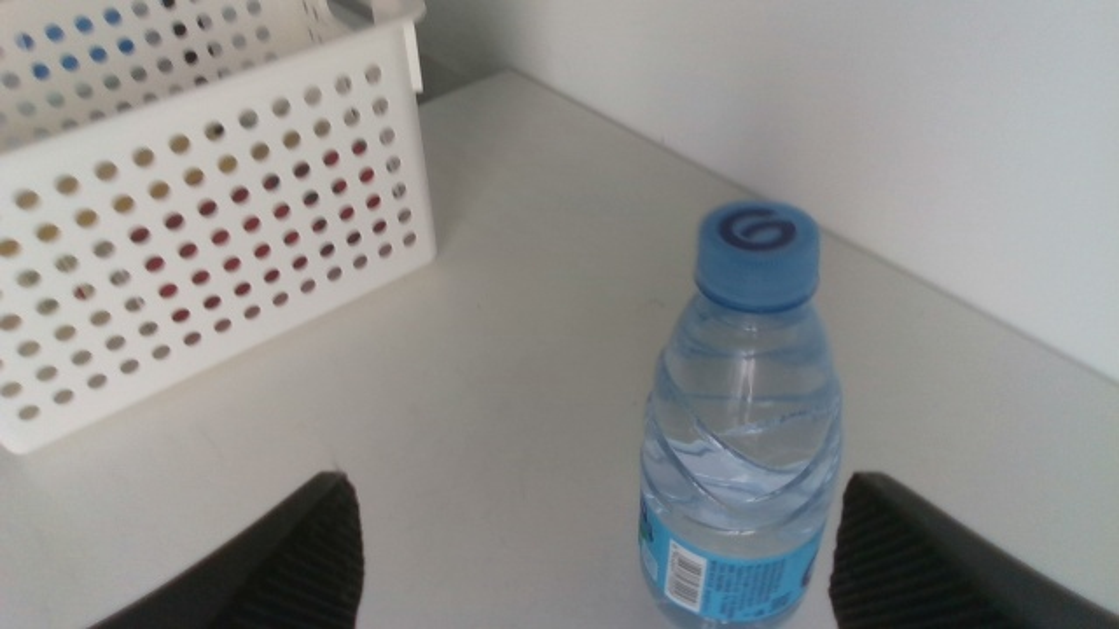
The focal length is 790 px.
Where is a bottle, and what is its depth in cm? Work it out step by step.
Pixel: (743, 430)
Endpoints: (645, 411), (839, 418)
Size in pixels = sqrt((839 - 645)^2 + (418 - 411)^2) = 194 px
True size ≈ 6.4 cm
Depth = focal length * true size / size in pixels = 790 * 6.4 / 194 = 26.1 cm
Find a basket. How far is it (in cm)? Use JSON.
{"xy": [215, 207], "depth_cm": 38.0}
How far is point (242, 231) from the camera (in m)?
0.397
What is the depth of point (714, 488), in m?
0.258
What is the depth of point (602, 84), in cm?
63.3
